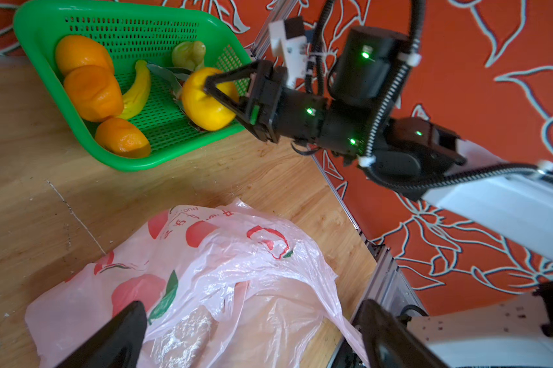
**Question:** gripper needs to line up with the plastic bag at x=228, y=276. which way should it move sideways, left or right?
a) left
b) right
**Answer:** a) left

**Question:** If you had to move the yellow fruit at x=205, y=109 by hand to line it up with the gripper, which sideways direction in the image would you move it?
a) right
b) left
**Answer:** a) right

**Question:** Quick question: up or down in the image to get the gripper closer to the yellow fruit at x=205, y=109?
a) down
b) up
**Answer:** b) up

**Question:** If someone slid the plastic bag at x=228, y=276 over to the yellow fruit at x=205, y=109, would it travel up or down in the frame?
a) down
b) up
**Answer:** b) up

